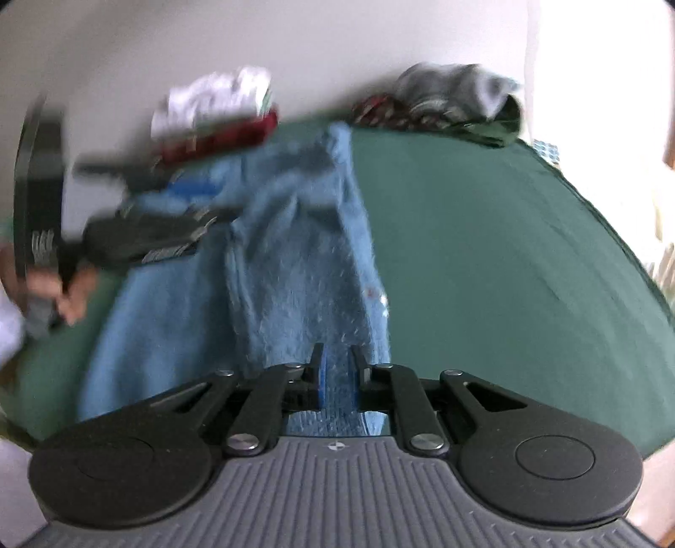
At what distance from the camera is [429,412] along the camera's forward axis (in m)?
0.07

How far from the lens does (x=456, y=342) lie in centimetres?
20.2

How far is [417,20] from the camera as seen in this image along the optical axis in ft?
1.63

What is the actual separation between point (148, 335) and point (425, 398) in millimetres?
255

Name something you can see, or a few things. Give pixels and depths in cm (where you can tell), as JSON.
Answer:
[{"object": "green cloth-covered table", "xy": [485, 236], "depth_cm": 27.4}, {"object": "blue knit sweater", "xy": [295, 269]}]

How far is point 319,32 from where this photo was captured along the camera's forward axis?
21.03 inches

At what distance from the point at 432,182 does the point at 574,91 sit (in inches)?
26.17

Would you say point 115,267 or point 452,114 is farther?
point 452,114

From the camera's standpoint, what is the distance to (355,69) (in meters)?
0.60

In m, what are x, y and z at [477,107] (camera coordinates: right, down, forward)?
(0.243, -0.299, 0.448)

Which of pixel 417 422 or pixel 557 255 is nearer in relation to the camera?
pixel 417 422

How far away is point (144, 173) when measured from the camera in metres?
0.21

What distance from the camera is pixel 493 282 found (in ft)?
0.77

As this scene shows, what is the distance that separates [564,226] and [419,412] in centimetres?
31.3

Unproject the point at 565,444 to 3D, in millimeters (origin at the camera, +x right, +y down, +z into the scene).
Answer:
(48, 36, 46)

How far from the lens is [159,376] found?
0.680 ft

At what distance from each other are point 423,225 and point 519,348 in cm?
15.7
